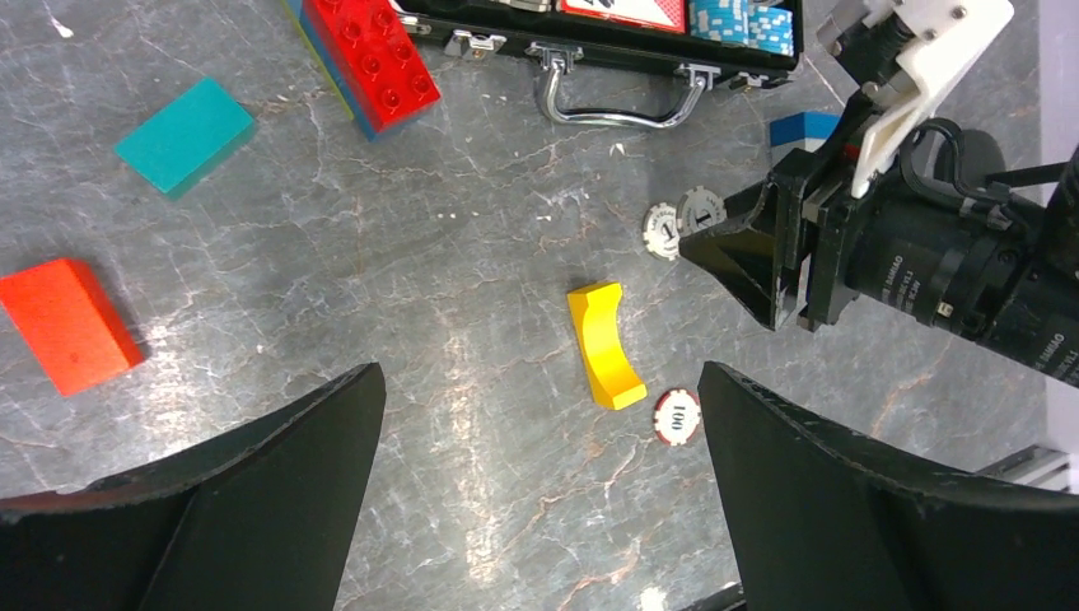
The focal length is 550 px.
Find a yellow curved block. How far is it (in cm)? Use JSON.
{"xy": [607, 345], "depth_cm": 35.3}
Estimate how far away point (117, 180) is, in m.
0.244
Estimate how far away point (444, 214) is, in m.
0.312
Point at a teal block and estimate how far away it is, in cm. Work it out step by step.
Position in the image: (185, 134)
Endpoints: (141, 175), (235, 99)
Apparent span = √((235 − 141)² + (175 − 99)²) = 121 px
True span ≈ 5.1 cm
Distance = focal length × true span ÷ apparent span = 550 × 5.1 ÷ 121 = 23.2 cm
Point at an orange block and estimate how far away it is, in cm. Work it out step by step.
Position in the image: (68, 325)
Endpoints: (33, 266), (106, 381)
Apparent span = √((106 − 33)² + (381 − 266)²) = 136 px
True span ≈ 5.2 cm
Distance = focal length × true span ÷ apparent span = 550 × 5.2 ÷ 136 = 21.0 cm
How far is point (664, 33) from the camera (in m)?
0.331
